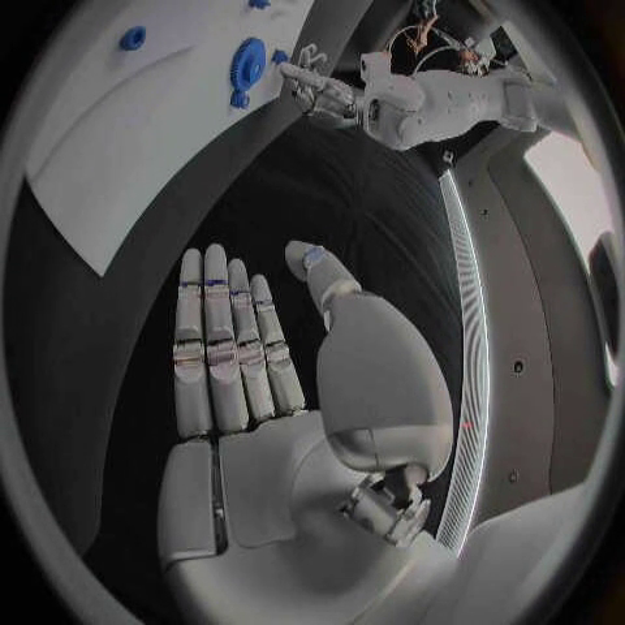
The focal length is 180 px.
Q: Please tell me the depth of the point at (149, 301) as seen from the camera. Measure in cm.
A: Close to 20 centimeters.
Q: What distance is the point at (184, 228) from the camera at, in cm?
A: It's about 23 centimeters away.
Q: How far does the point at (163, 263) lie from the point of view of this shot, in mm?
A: 210 millimeters or so.
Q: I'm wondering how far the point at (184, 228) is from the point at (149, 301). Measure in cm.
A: It's about 11 centimeters.
